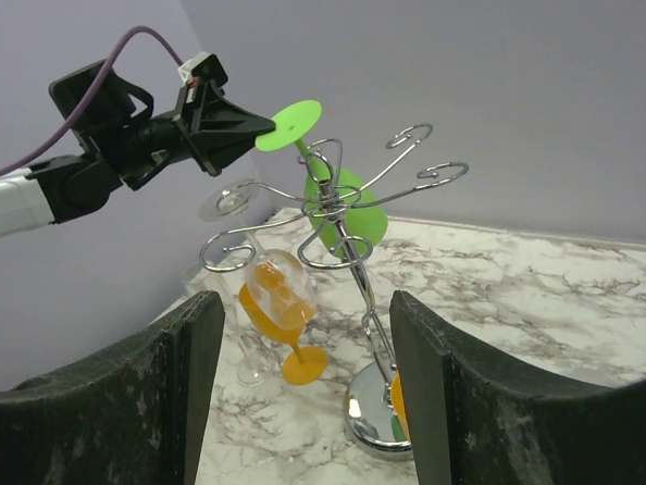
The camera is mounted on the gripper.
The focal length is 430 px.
Q: Please report the distance between the lens and point (168,258). Give it in m.
A: Approximately 0.956 meters.
Q: Depth-wise, point (405,103) or point (311,469): which comes first?
A: Point (311,469) is closer to the camera.
Q: What distance is point (638,60) from the camera at? Give it in m.
A: The depth is 0.531 meters.
Q: Taking depth into account, what's the distance between point (405,103) and point (168,258)? Give it in m.
A: The distance is about 0.603 meters.
Q: Give the depth of point (121,96) relative to the camera. Give it in m.
A: About 0.455 meters from the camera.
Q: I need to know which is nearer the camera, point (621,380) or point (76,52).
A: Closer: point (621,380)
